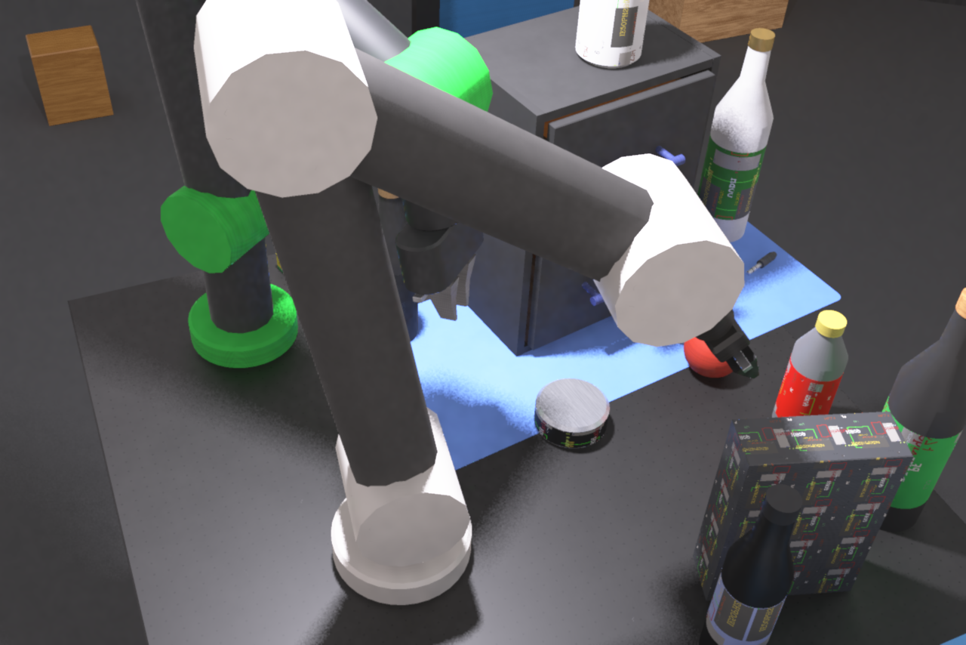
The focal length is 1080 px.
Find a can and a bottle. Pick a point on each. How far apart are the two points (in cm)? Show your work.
Can: pixel (571, 413), depth ≈ 122.3 cm
Bottle: pixel (755, 575), depth ≈ 93.1 cm
Offset in the image plane ≈ 17.7 cm
Depth offset = 122.3 − 93.1 = 29.2 cm
Total distance = √(offset in the image plane² + depth offset²) = √(17.7² + 29.2²) = 34.1 cm
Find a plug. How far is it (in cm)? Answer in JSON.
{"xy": [762, 262], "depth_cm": 147.8}
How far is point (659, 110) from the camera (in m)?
1.194
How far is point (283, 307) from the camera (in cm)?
133.5
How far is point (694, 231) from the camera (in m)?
0.820
